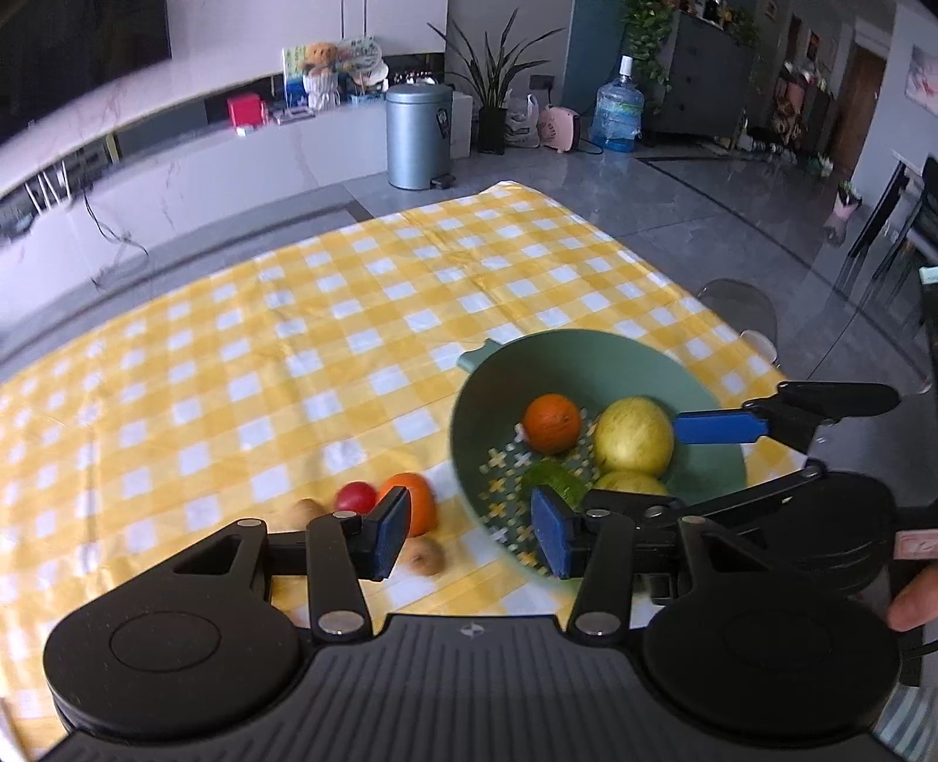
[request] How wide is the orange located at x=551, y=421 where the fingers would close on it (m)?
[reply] 0.043m.
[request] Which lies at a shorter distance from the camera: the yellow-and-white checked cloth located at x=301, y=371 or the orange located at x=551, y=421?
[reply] The orange.
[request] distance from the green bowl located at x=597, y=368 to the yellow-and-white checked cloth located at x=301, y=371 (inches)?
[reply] 10.2in.
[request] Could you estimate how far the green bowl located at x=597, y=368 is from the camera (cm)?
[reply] 33.0cm.
